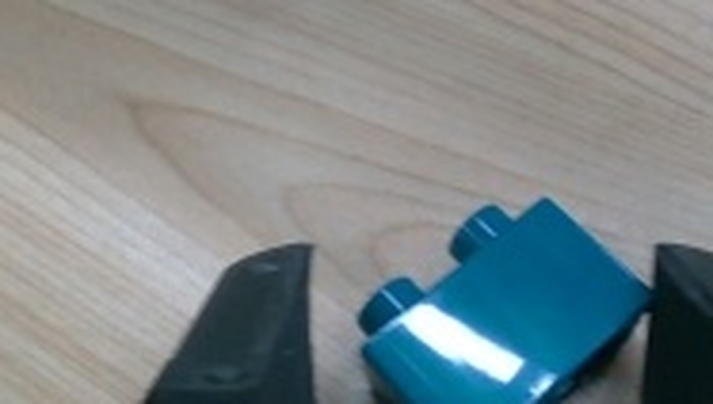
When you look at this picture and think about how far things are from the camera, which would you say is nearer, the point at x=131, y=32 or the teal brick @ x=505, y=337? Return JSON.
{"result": "teal brick @ x=505, y=337"}
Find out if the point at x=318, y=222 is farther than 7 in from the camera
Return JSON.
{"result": false}
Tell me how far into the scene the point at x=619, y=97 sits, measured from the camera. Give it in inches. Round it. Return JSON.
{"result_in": 5}
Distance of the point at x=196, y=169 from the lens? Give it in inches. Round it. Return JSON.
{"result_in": 5}
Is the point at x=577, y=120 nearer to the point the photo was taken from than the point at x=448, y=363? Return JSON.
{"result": false}
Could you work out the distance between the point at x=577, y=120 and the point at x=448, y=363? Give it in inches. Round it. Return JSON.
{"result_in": 2}
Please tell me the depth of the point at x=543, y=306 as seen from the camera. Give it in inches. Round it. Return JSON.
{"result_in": 4}
